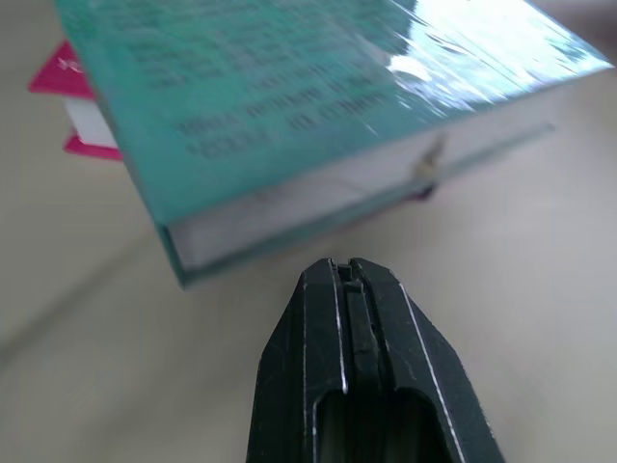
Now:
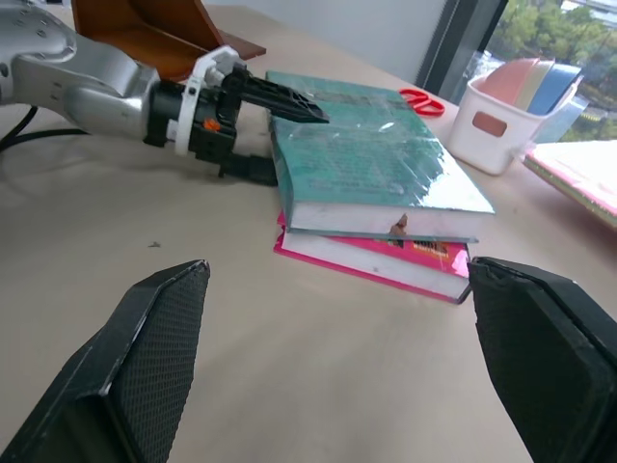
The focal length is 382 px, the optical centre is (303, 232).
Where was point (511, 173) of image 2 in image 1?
out of view
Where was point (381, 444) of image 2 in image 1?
out of view
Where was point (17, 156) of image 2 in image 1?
out of view
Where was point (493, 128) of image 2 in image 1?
out of view
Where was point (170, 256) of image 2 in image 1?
out of view
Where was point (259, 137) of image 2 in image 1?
out of view
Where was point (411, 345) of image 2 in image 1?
hidden
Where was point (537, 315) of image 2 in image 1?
on the gripper
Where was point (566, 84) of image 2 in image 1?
out of view
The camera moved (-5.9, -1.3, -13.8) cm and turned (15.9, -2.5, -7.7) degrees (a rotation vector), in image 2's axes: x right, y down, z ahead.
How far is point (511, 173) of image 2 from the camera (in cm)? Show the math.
In image 1: out of view, so can't triangulate
Depth by eye ≈ 46.1 cm
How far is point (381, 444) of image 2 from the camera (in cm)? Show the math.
In image 1: out of view, so can't triangulate
Depth by eye ≈ 18.6 cm
